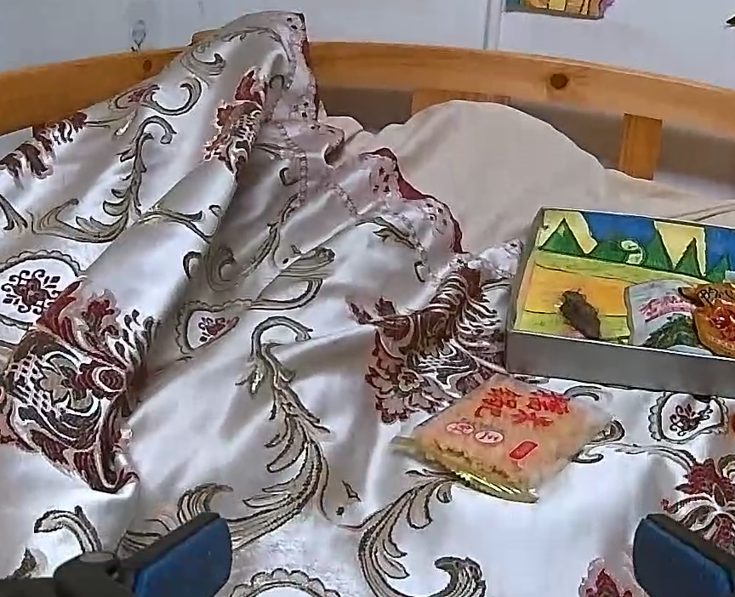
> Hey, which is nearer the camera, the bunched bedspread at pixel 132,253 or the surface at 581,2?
The bunched bedspread at pixel 132,253 sits closer.
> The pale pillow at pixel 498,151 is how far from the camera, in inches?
26.6 in, roughly.
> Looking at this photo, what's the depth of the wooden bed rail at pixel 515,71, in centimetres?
The depth is 71.4 cm.
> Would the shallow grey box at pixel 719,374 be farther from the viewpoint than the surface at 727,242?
no
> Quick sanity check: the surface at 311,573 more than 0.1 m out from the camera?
yes
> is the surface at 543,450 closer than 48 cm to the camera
yes
